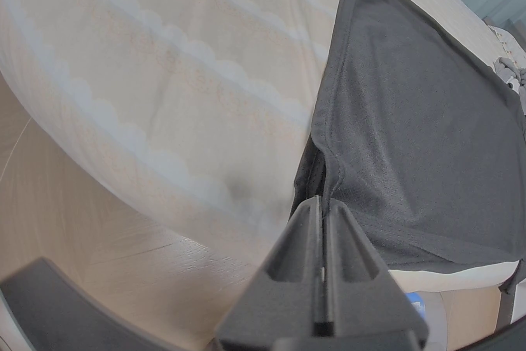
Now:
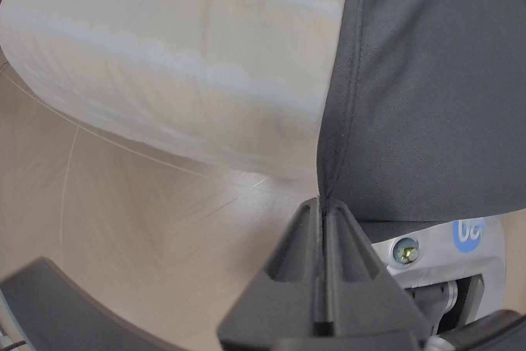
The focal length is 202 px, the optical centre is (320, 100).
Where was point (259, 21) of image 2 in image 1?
[212, 112]
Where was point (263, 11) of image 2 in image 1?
[219, 101]
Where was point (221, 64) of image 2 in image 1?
[164, 151]
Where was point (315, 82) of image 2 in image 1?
[254, 191]
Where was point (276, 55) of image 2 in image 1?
[220, 156]
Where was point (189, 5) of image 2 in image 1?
[149, 73]
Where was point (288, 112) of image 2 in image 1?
[221, 216]
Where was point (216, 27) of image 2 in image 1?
[168, 107]
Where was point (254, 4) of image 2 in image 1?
[212, 91]
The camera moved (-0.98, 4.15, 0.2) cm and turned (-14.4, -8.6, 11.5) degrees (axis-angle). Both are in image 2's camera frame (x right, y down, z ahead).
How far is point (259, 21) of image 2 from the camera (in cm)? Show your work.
Same point in image 1: (212, 112)
Lens distortion: too large to triangulate
Depth ≈ 12.8 cm
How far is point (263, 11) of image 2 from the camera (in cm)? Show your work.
Same point in image 1: (219, 101)
Lens distortion: too large to triangulate
Depth ≈ 13.1 cm
